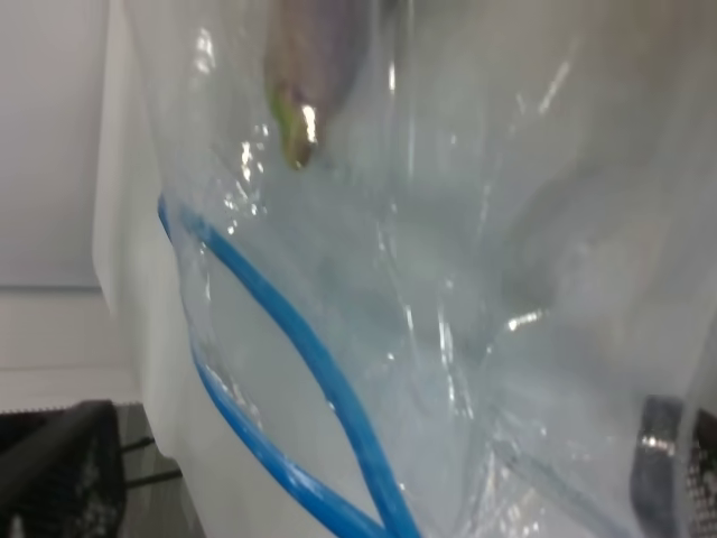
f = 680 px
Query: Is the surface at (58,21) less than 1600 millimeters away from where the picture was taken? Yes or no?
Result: yes
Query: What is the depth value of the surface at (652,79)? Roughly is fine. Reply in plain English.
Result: Its depth is about 150 millimeters.
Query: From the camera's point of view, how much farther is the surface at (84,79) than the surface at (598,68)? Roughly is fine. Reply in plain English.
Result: 601 millimeters more distance.
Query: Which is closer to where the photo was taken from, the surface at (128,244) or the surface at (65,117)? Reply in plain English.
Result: The surface at (128,244) sits closer.
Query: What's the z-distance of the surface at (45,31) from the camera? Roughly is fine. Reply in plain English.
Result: 727 millimeters.
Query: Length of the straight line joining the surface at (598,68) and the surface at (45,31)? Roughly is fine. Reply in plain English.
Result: Best guess: 715 millimeters.
